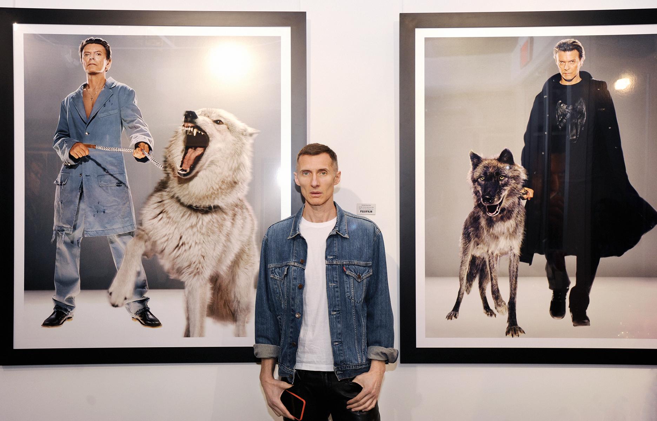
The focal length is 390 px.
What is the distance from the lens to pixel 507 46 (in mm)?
1940

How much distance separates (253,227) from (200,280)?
0.36m

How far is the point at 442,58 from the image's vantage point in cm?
194

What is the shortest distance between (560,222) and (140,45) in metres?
2.25

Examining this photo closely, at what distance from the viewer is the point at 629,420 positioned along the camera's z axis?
1944 millimetres

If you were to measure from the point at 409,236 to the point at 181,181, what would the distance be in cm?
116

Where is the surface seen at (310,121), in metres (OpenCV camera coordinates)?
(-0.09, -0.45, 1.97)

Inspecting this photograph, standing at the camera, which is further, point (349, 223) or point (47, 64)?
point (47, 64)

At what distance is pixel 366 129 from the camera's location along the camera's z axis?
77.9 inches

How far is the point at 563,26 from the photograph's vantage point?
194cm

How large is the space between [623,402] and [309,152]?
78.0 inches

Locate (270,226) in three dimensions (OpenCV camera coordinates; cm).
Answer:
(-25, 7, 169)

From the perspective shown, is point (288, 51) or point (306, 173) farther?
point (288, 51)

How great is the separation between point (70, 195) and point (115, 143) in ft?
1.10

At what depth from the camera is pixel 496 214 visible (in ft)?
6.35

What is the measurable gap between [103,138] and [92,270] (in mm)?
648

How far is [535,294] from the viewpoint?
192 cm

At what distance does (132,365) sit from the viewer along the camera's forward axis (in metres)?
1.96

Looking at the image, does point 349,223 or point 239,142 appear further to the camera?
point 239,142

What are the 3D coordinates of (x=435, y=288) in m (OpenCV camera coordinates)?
(0.53, 0.39, 1.94)

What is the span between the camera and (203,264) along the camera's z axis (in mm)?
1924
